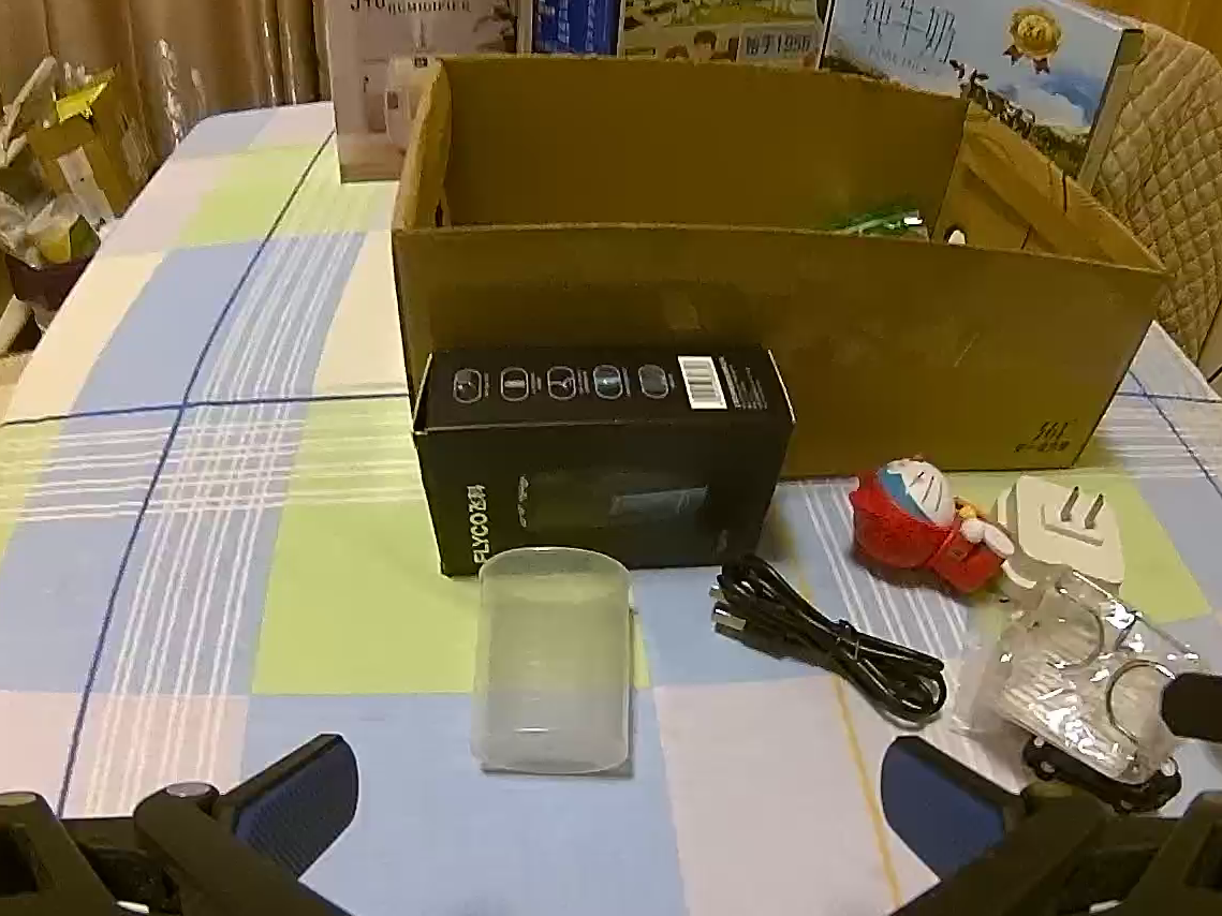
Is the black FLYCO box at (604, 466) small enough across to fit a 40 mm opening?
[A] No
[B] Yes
[A]
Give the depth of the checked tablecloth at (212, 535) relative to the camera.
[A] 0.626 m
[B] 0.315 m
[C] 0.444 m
[B]
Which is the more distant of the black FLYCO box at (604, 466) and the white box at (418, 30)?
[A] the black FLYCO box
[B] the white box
[B]
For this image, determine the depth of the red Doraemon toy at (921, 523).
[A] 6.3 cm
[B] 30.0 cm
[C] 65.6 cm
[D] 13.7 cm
[B]
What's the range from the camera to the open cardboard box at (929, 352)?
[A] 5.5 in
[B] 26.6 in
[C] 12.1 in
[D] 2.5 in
[C]
